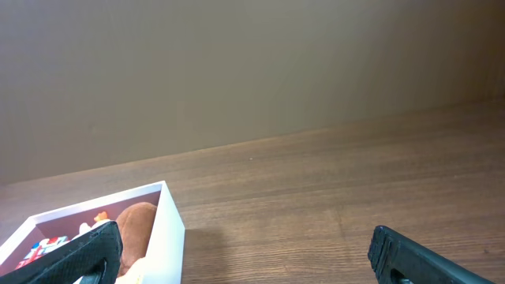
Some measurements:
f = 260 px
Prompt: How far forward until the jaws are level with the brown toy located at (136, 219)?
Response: About 6.4 inches

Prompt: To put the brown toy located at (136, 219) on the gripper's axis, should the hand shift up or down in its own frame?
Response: Down

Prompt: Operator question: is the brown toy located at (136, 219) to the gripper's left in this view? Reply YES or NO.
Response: YES

